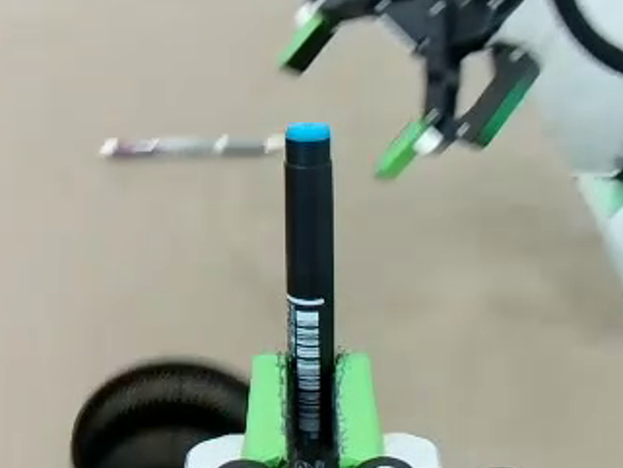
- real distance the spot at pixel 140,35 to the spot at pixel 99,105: 12 centimeters
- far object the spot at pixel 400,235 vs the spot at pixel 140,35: the spot at pixel 140,35
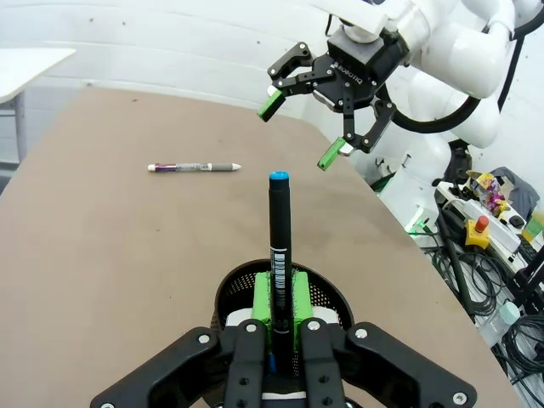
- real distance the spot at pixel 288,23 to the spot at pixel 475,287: 134 centimeters
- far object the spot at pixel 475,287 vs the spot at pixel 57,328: the spot at pixel 475,287
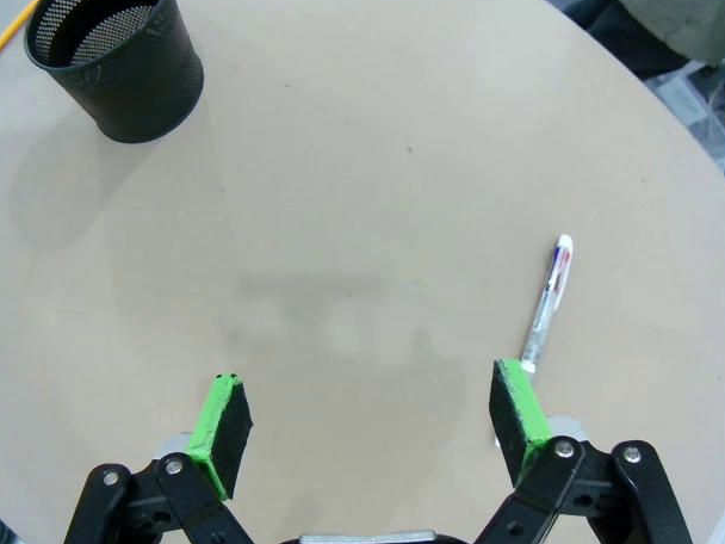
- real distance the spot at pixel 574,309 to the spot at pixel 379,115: 18 centimeters
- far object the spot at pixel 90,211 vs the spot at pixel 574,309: the spot at pixel 574,309
